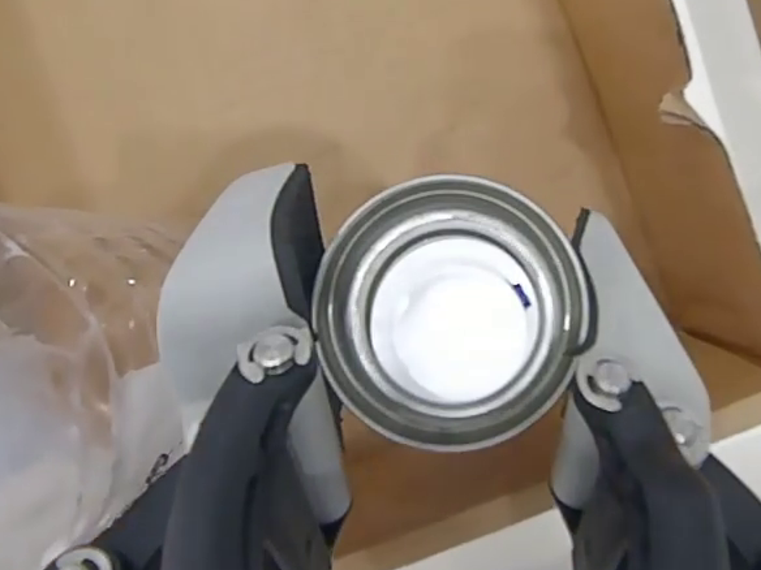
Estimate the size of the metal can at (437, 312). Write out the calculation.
Actual size ≈ 4.7 cm
Edge pixels: (314, 312), (590, 312)
Size in pixels = 590 − 314 = 276 px
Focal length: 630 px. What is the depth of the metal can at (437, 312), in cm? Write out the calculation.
Distance from the camera = focal length × actual size ÷ size in pixels = 630 × 4.7 ÷ 276 = 10.7 cm
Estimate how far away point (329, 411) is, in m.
0.100
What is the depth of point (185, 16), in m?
0.201
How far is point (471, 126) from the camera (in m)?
0.205
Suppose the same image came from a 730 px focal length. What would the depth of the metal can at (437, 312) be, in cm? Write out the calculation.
Distance from the camera = focal length × actual size ÷ size in pixels = 730 × 4.7 ÷ 276 = 12.4 cm
